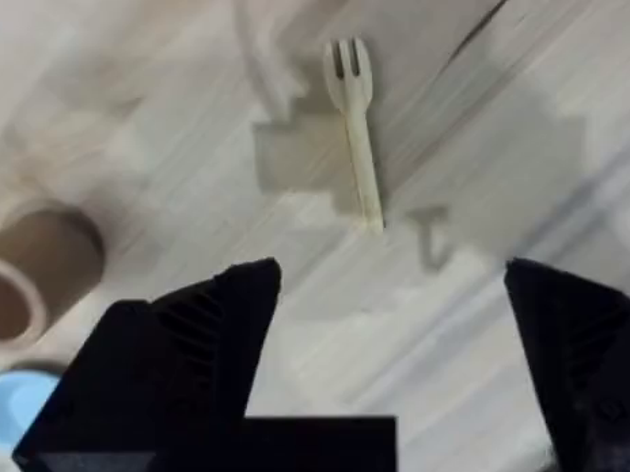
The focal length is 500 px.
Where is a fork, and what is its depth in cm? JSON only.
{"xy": [345, 59], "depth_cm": 26.5}
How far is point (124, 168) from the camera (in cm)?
28.7
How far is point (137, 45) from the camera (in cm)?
26.3
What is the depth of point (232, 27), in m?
0.261
